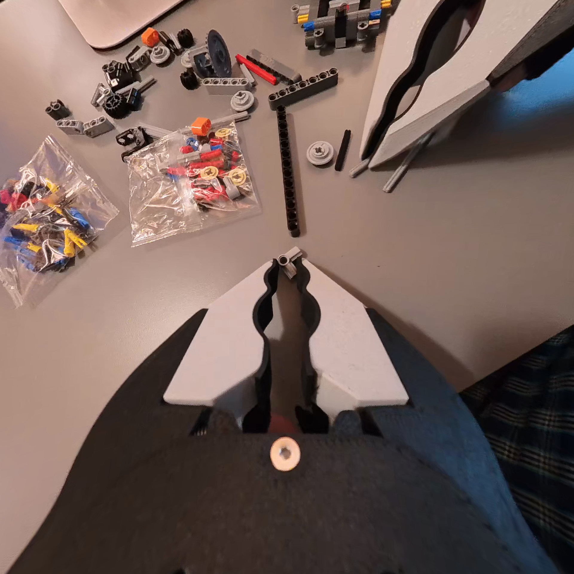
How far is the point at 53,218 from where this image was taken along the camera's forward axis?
181 millimetres

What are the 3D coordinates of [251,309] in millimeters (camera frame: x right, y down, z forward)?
(-14, 9, 94)

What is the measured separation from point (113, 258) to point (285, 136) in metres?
0.15

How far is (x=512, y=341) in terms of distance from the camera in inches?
4.99

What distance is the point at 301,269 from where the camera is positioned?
0.413ft

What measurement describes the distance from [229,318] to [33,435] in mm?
174

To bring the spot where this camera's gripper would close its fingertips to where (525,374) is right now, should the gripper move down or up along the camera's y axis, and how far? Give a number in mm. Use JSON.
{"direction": "down", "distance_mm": 67}

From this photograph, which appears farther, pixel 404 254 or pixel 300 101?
pixel 300 101

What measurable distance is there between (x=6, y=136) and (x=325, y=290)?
1.103 ft

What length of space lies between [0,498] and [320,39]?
1.232 feet

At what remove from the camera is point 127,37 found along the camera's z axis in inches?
9.09

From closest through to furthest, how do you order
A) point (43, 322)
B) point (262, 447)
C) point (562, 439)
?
1. point (262, 447)
2. point (562, 439)
3. point (43, 322)

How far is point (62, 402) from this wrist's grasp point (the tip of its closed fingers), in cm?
17.0

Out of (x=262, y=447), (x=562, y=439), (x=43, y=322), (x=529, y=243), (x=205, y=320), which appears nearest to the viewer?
(x=262, y=447)

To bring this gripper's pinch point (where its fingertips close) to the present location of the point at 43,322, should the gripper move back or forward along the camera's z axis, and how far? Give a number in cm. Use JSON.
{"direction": "forward", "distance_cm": 2.0}

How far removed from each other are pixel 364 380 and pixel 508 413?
5.49 inches

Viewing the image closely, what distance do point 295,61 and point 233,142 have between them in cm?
9.4

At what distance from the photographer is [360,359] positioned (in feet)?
0.24

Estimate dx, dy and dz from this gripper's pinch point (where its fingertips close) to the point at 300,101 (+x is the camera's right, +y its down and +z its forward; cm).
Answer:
(1.0, -12.8, 3.4)

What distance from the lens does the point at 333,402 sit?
67 mm

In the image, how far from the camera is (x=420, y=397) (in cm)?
6.3

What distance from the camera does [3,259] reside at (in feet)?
0.60

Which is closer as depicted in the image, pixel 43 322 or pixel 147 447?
pixel 147 447

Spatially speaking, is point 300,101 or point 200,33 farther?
point 200,33

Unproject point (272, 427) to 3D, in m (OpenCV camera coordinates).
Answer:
(-0.008, 0.078, 0.134)

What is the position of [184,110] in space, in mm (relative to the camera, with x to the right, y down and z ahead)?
(-86, -147, 201)

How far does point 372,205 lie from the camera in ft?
0.52
